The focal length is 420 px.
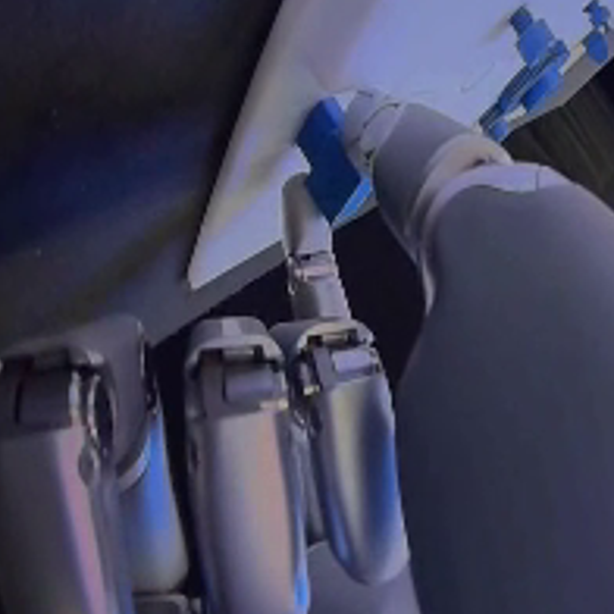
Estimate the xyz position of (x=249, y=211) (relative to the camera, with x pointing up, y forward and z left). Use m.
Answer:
(0.029, 0.164, 0.023)

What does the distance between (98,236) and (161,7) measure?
6.5 centimetres

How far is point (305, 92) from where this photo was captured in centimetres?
11.4

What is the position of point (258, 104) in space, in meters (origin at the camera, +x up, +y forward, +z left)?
(0.042, 0.108, 0.014)

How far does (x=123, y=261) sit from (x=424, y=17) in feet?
0.379

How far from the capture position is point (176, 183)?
0.131 m

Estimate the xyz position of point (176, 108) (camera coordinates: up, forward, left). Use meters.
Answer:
(0.039, 0.102, 0.034)

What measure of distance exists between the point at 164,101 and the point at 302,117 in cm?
4.4

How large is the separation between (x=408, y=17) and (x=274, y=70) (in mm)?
34

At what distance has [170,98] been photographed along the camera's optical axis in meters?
0.098

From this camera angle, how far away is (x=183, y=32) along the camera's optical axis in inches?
3.27

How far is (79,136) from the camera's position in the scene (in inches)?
3.41

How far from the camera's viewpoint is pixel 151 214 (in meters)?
0.134

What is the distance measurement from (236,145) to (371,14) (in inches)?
2.15

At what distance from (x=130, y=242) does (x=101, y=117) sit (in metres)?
0.056

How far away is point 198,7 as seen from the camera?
0.262 feet

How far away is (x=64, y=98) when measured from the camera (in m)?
0.075

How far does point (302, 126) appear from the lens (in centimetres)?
12.9
